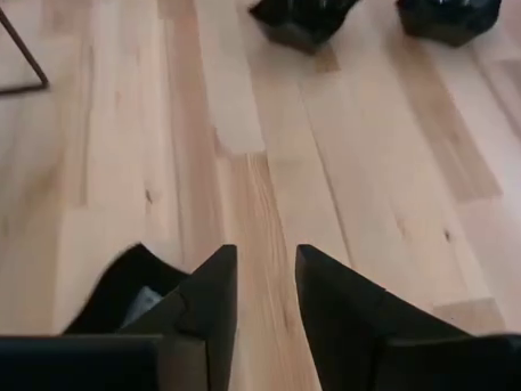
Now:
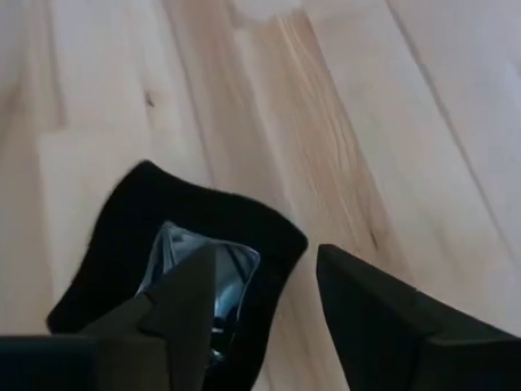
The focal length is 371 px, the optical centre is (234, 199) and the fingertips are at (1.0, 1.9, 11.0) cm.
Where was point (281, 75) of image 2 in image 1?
[242, 196]
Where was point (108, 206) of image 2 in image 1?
[108, 274]
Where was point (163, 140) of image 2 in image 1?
[154, 228]
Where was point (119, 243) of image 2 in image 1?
[110, 299]
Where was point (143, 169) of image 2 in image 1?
[136, 250]
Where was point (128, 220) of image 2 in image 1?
[119, 284]
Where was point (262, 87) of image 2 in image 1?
[229, 202]
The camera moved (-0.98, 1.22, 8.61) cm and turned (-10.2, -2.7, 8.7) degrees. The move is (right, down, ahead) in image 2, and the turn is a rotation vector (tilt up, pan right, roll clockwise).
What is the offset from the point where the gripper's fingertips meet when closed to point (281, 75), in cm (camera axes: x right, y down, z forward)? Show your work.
Same point in image 1: (242, 196)
Lens distortion: small
Corrected for the turn = (242, 196) rotated by (10.2, 2.7, -8.7) degrees = (254, 127)
Parallax in y = 127 − 75 = 52 px
Pixels from centre = 127 − 199 = -72 px
Depth = (focal length × move down − pixels from centre × move ahead) ÷ parallax = (371 × 1.22 − (-72) × 8.61) ÷ 52 = (452.62 − (-619.92)) ÷ 52 = 1072.54 ÷ 52 = 20.6 cm
Right of the camera = (x − centre x) × depth ÷ focal length = (281 − 234) × 20.6 ÷ 371 = 2.6 cm
Down from the camera = (y − centre y) × depth ÷ focal length = (75 − 199) × 20.6 ÷ 371 = -6.9 cm
From the fingertips = (right, down, depth) − fingertips = (2.6, -6.9, 20.6) − (1.0, 1.9, 11.0) = (1.6, -8.8, 9.6) cm
Would the fingertips close on that exact spot? no
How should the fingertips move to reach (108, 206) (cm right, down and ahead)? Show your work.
Same point in image 1: (108, 274)
Lens distortion: small
Corrected for the turn = (108, 274) rotated by (10.2, 2.7, -8.7) degrees = (137, 223)
Parallax in x = 137 − 108 = 29 px
Pixels from centre = 137 − 234 = -97 px
Depth = (focal length × move right − pixels from centre × move ahead) ÷ parallax = (371 × (-0.98) − (-97) × 8.61) ÷ 29 = (-363.58 − (-835.17)) ÷ 29 = 471.59 ÷ 29 = 16.3 cm
Right of the camera = (x − centre x) × depth ÷ focal length = (108 − 234) × 16.3 ÷ 371 = -5.5 cm
Down from the camera = (y − centre y) × depth ÷ focal length = (206 − 199) × 16.3 ÷ 371 = 0.3 cm
From the fingertips = (right, down, depth) − fingertips = (-5.5, 0.3, 16.3) − (1.0, 1.9, 11.0) = (-6.5, -1.6, 5.3) cm
Would the fingertips close on that exact spot? no
